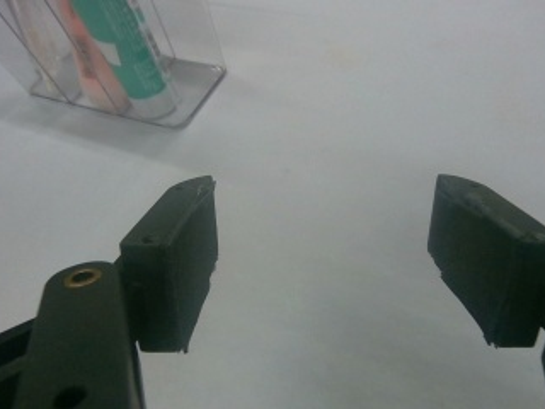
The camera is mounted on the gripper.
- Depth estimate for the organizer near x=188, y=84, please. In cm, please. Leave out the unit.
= 20.8
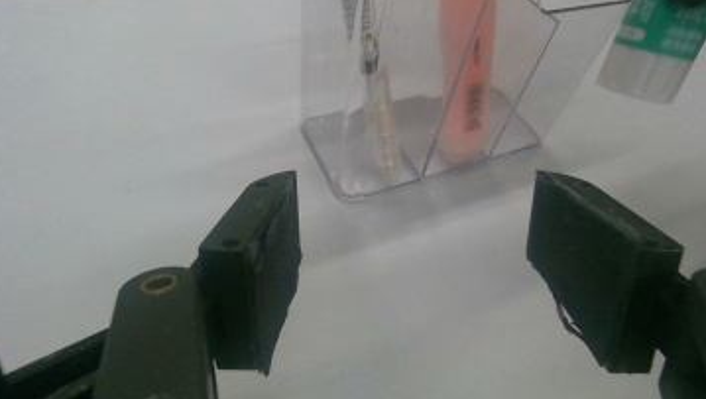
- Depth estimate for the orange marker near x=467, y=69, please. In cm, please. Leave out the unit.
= 15.8
